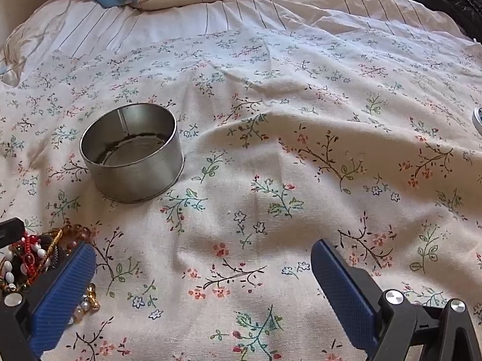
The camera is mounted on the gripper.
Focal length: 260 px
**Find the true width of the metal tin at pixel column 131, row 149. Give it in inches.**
3.5

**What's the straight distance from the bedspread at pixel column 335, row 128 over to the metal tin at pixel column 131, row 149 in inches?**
8.5

